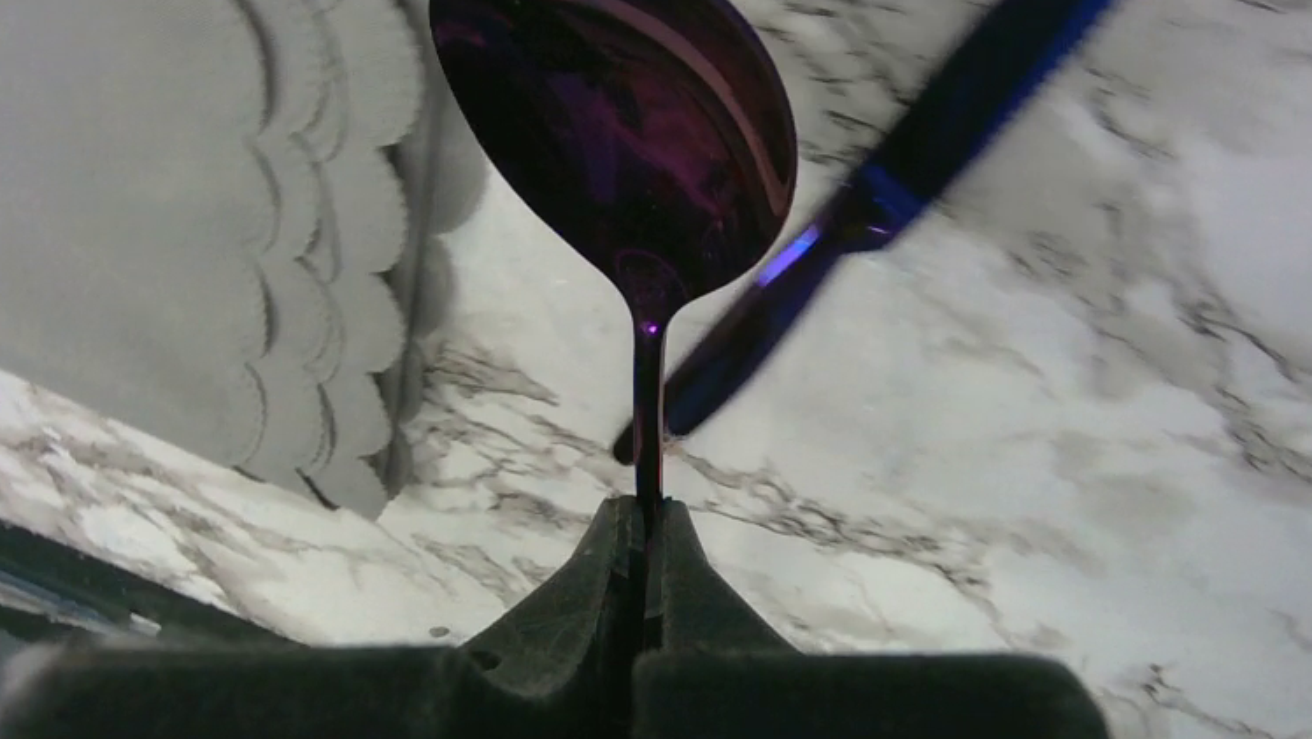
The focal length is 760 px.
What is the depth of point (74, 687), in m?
0.033
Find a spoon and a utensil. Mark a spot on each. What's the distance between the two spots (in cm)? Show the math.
Spoon: pixel (616, 86), depth ≈ 10.3 cm
Utensil: pixel (1028, 34), depth ≈ 14.4 cm
Difference across the image ≈ 8.0 cm
Depth difference = 14.4 - 10.3 = 4.1 cm
Straight-line distance = sqrt(difference across the image^2 + depth difference^2) = sqrt(8.0^2 + 4.1^2) = 9.0 cm
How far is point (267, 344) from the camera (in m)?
0.233
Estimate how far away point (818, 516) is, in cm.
23.3
